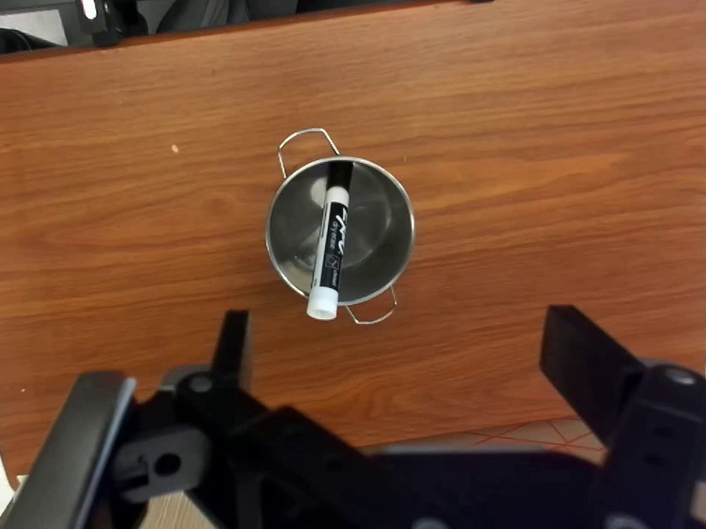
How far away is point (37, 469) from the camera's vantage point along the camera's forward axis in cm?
8.4

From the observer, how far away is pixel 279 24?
37.0cm

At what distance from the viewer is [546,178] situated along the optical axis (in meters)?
0.426

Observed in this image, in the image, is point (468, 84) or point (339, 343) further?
point (339, 343)

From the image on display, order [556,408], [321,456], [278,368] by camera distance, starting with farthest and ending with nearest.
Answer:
[556,408] → [278,368] → [321,456]

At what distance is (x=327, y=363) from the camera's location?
446mm

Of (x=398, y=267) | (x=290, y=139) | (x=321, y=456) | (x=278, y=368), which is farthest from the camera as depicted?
(x=278, y=368)

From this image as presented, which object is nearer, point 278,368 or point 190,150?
point 190,150

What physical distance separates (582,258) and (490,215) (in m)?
0.086

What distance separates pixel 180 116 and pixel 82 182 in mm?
88

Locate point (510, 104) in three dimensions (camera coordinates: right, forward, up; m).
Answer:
(0.115, 0.407, 0.117)

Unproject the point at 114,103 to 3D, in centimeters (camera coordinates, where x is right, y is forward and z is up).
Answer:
(-16.8, 36.8, 11.4)

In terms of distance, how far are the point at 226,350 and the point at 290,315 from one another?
0.303 meters

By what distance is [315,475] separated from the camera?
0.266 ft

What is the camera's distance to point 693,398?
11.5cm

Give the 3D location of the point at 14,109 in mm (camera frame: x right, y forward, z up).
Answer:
(-237, 360, 109)

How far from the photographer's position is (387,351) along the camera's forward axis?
0.450 metres

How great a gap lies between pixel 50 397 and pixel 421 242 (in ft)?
1.068

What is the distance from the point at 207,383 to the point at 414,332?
347 millimetres

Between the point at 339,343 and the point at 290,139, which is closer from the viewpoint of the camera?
the point at 290,139

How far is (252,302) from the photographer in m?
0.423

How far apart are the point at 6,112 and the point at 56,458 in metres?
0.363

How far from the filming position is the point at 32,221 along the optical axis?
38.3 cm
